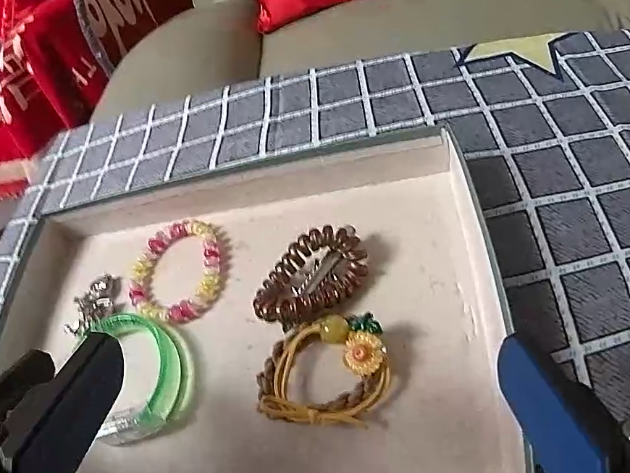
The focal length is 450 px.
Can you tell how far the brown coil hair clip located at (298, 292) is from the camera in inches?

8.3 inches from the camera.

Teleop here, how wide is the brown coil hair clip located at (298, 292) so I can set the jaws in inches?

I'd say 1.5 inches.

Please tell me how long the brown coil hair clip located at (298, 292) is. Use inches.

It comes to about 2.4 inches.

